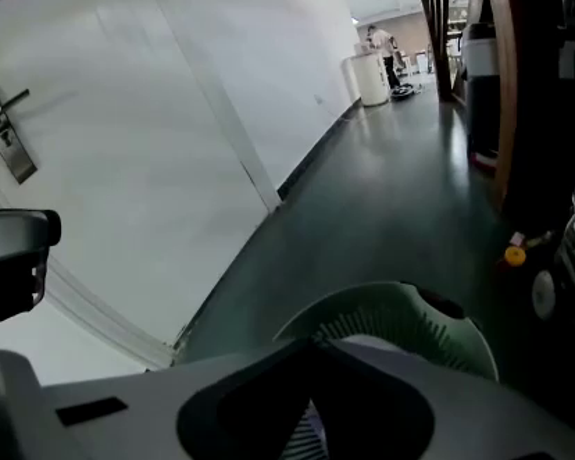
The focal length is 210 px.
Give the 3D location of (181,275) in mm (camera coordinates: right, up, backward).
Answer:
(-459, -194, -855)

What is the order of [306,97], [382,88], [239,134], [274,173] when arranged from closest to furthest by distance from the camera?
[239,134] < [274,173] < [306,97] < [382,88]

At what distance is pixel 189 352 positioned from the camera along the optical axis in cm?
75.7

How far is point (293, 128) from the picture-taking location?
60.35 inches

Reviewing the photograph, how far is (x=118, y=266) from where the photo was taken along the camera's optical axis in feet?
2.132

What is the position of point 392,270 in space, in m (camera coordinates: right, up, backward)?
(0.355, -0.137, -0.652)

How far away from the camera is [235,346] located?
69.5cm

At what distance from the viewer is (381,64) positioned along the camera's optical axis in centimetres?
230.5

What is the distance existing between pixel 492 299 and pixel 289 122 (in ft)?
5.157

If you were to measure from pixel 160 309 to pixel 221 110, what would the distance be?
96.7 cm

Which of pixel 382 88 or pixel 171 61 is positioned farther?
pixel 382 88

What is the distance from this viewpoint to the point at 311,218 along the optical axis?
3.586 ft

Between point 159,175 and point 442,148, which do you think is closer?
point 159,175

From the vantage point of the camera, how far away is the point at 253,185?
3.958 feet

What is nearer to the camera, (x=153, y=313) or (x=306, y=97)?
(x=153, y=313)

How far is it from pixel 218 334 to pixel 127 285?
0.392m

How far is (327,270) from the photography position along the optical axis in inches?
30.91

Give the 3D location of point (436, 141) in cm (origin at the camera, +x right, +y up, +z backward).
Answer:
(102.1, 63.2, -118.8)

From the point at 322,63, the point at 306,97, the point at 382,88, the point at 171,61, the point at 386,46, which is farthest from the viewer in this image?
the point at 386,46

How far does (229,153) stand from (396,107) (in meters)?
2.230

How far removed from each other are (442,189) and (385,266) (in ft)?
1.707

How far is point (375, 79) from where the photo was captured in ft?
7.853

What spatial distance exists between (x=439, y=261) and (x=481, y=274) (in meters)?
0.140
